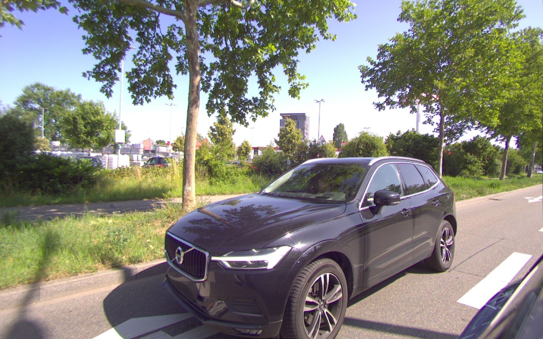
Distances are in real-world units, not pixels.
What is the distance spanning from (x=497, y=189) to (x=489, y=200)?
15.3ft

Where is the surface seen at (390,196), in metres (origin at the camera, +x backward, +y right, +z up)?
(-3.61, 1.58, -0.38)

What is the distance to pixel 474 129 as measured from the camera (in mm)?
26645

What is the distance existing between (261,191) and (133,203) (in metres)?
7.73

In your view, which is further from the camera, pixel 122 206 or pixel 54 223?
pixel 122 206

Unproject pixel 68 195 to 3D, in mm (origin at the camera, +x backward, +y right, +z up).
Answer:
(-10471, -7420, -1047)

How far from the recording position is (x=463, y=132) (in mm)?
26807

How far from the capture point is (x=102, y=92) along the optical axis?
748 centimetres

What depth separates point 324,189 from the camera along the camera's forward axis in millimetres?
4481

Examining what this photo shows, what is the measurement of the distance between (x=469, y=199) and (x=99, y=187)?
52.2ft

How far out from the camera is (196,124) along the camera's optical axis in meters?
6.12

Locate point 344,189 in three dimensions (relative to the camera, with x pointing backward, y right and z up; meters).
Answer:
(-4.26, 1.16, -0.34)

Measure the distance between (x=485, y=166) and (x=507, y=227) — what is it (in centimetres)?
4599

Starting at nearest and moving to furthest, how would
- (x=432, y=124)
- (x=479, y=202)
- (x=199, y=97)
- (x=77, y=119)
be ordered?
(x=199, y=97) → (x=479, y=202) → (x=432, y=124) → (x=77, y=119)

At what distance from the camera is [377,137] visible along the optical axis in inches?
878

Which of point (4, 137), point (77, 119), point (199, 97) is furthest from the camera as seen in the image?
point (77, 119)

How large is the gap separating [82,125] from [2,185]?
20952 millimetres

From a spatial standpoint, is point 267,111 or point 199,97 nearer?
point 199,97

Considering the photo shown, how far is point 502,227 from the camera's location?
7.23m

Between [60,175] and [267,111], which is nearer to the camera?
[267,111]

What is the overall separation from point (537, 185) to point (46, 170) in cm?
3343

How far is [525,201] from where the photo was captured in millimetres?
12998

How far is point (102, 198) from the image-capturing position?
411 inches
